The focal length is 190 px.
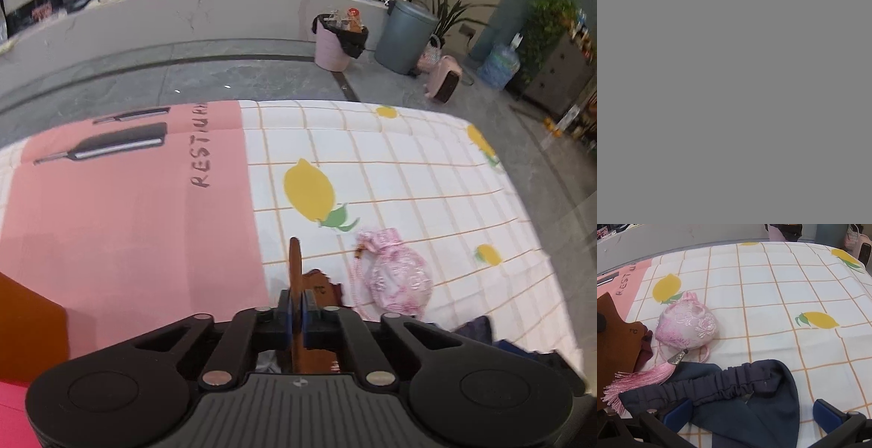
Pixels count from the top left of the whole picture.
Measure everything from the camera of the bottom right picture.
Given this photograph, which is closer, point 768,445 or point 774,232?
point 768,445

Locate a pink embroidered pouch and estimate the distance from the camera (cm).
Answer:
[686,325], 16.4 cm

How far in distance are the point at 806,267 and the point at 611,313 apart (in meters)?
0.272

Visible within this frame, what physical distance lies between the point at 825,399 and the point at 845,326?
9.3cm

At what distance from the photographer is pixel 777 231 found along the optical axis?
39.49 inches

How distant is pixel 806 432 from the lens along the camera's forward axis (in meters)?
0.123

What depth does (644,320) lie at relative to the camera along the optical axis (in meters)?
0.223

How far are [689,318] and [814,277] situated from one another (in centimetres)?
19.0

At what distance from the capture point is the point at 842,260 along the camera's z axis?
289 mm

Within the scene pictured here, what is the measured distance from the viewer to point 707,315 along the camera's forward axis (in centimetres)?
17.6

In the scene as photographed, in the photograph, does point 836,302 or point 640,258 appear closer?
point 836,302

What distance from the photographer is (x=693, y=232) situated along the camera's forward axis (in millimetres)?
1276

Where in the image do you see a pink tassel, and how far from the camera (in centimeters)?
(638,383), 14.7 centimeters

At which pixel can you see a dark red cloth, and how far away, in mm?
[646,348], 185 mm

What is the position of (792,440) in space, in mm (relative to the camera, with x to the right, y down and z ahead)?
(41, 75, 116)

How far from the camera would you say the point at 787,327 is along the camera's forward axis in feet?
0.626

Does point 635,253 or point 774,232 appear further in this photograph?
point 635,253

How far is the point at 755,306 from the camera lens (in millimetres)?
216

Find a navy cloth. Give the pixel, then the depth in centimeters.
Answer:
(756, 413), 13.1 centimeters

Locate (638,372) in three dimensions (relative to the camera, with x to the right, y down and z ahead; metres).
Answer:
(-0.091, 0.032, 0.158)

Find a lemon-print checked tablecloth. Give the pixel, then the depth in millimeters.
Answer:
(806, 287), 234 millimeters

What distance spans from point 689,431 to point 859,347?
0.593 ft
